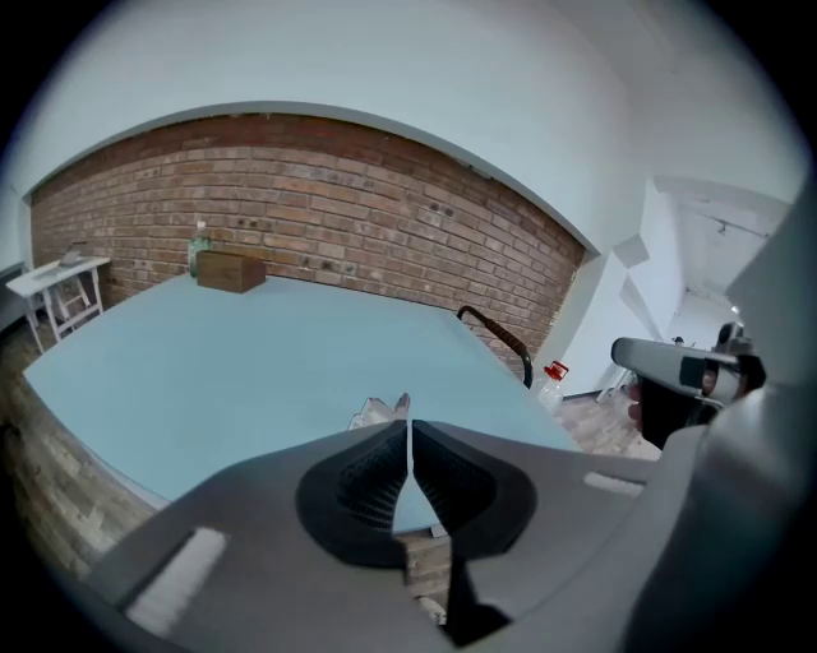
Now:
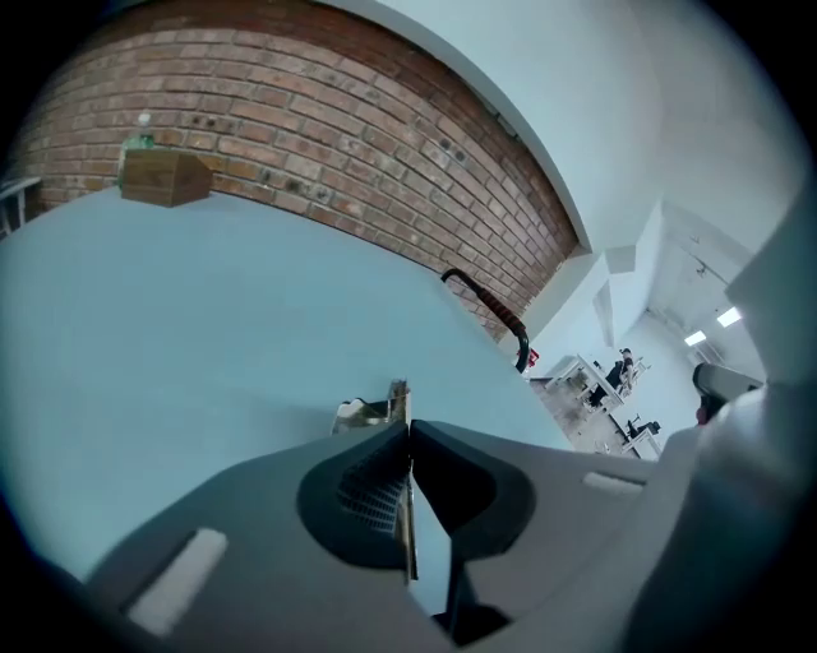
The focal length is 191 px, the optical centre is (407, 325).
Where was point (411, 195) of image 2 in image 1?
[418, 255]
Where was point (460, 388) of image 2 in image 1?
[457, 400]
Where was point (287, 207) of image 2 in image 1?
[325, 281]
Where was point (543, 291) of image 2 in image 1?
[564, 304]
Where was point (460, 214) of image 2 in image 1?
[462, 259]
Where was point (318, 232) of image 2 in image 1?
[351, 299]
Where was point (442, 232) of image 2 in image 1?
[450, 277]
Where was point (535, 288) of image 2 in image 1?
[555, 304]
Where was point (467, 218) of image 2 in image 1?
[469, 260]
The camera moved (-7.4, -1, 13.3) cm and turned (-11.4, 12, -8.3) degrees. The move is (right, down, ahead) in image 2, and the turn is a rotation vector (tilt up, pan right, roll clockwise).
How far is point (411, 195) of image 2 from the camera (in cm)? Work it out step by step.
In image 1: (418, 255)
Lens distortion: too large to triangulate
Estimated depth: about 59.0 cm
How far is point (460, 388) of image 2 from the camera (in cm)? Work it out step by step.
In image 1: (457, 400)
Lens distortion: small
Corrected for the turn = (457, 400) rotated by (11.4, -12, 8.3) degrees = (407, 361)
Shift in x = 407 - 460 = -53 px
Pixels from centre = 407 - 407 = 0 px
Depth = (focal length * move right - pixels from centre * move ahead) / shift = (191 * (-7.4) - 0 * 13.3) / (-53) = (-1413.4 - 0) / (-53) = -1413.4 / (-53) = 26.7 cm
